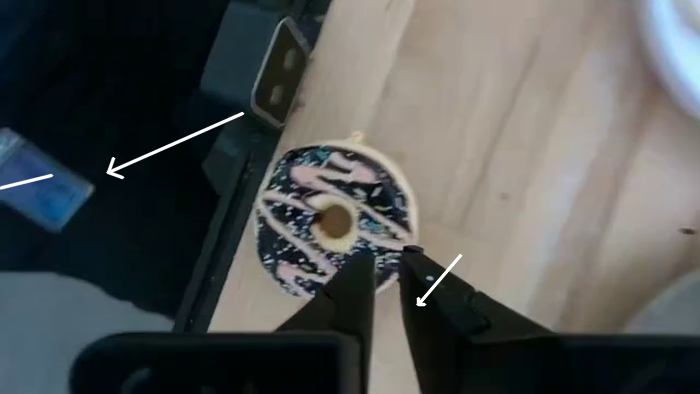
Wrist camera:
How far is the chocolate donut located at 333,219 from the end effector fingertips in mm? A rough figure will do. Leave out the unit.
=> 66
